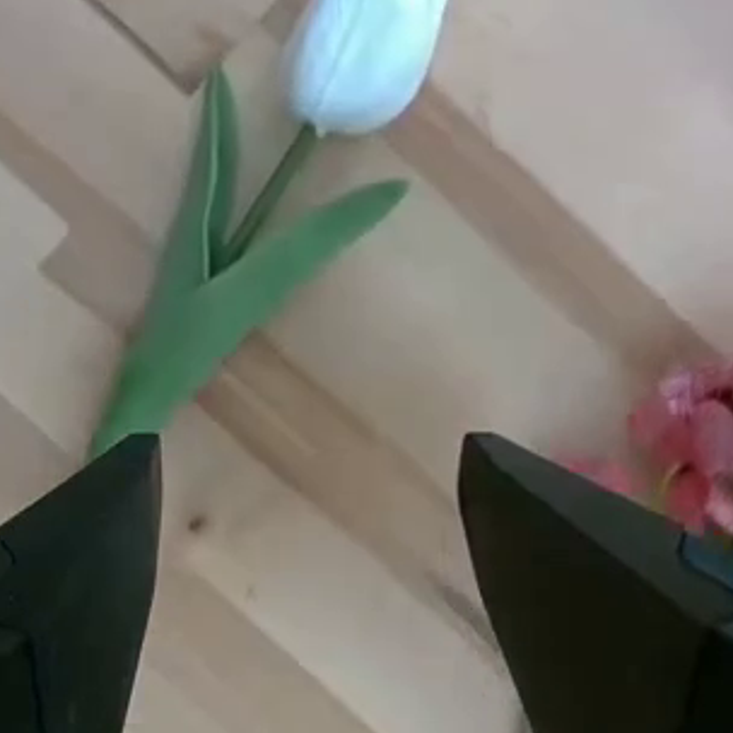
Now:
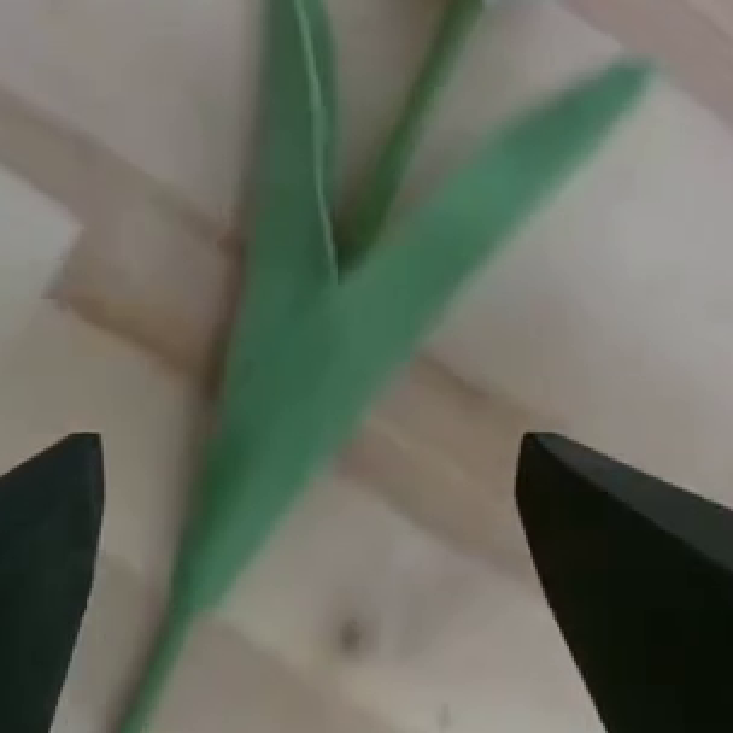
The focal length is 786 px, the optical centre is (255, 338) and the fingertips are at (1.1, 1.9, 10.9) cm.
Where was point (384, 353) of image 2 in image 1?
[234, 330]
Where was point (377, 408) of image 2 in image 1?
[226, 366]
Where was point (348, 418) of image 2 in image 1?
[206, 369]
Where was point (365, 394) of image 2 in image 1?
[218, 355]
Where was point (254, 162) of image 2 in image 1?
[178, 208]
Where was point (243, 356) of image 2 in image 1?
[149, 321]
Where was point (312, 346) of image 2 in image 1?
[190, 319]
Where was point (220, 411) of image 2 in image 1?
[132, 354]
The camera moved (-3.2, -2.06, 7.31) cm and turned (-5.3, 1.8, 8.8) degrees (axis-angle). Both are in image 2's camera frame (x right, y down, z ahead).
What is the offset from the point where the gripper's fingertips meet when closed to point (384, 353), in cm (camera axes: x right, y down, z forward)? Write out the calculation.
Same point in image 1: (234, 330)
Lens distortion: small
With the camera's turn undone = (234, 330) rotated by (5.3, -1.8, -8.8) degrees = (203, 262)
Disparity in x = 203 − 384 = -181 px
Pixels from centre = 203 − 255 = -52 px
Depth = (focal length × move right − pixels from centre × move ahead) / disparity = (786 × (-3.2) − (-52) × 7.31) / (-181) = (-2515.2 − (-380.12)) / (-181) = -2135.08 / (-181) = 11.8 cm
Right of the camera = (x − centre x) × depth / focal length = (384 − 255) × 11.8 / 786 = 1.9 cm
Down from the camera = (y − centre y) × depth / focal length = (353 − 338) × 11.8 / 786 = 0.2 cm
From the fingertips = (right, down, depth) − fingertips = (1.9, 0.2, 11.8) − (1.1, 1.9, 10.9) = (0.8, -1.7, 0.9) cm
Is that point where the fingertips would close? maybe
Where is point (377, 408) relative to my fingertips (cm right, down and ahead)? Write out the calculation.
Same point in image 1: (226, 366)
Lens distortion: small
With the camera's turn undone = (226, 366) rotated by (5.3, -1.8, -8.8) degrees = (200, 300)
Disparity in x = 200 − 377 = -177 px
Pixels from centre = 200 − 255 = -55 px
Depth = (focal length × move right − pixels from centre × move ahead) / disparity = (786 × (-3.2) − (-55) × 7.31) / (-177) = (-2515.2 − (-402.05)) / (-177) = -2113.15 / (-177) = 11.9 cm
Right of the camera = (x − centre x) × depth / focal length = (377 − 255) × 11.9 / 786 = 1.8 cm
Down from the camera = (y − centre y) × depth / focal length = (408 − 338) × 11.9 / 786 = 1.1 cm
From the fingertips = (right, down, depth) − fingertips = (1.8, 1.1, 11.9) − (1.1, 1.9, 10.9) = (0.7, -0.8, 1.0) cm
Is that point where the fingertips would close? maybe
